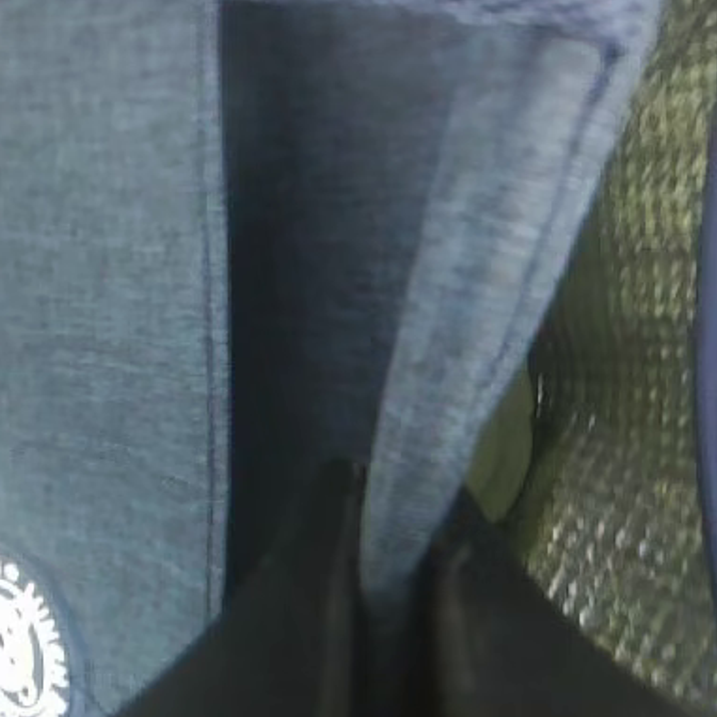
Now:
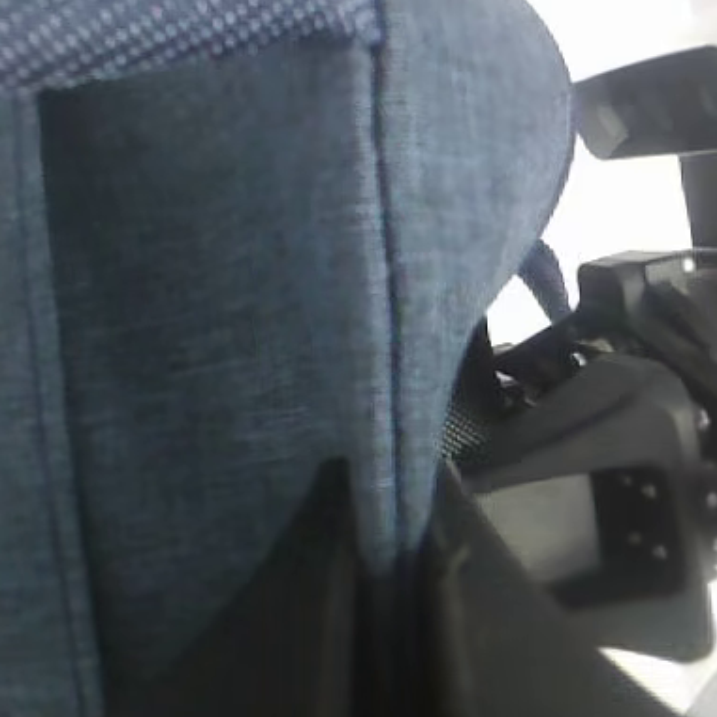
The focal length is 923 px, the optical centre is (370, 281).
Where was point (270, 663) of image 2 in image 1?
on the gripper
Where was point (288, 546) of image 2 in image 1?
on the gripper
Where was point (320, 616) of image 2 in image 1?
on the gripper
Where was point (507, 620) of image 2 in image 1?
on the gripper
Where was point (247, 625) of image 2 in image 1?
on the gripper
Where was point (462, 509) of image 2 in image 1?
on the gripper
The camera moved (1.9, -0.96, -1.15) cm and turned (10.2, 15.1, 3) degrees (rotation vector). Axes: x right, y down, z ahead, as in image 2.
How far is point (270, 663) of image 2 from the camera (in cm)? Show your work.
Match in image 1: it moves with the camera, so can't triangulate
Depth by eye ≈ 7.4 cm
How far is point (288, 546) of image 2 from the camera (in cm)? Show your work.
Match in image 1: it moves with the camera, so can't triangulate
Depth by eye ≈ 9.4 cm
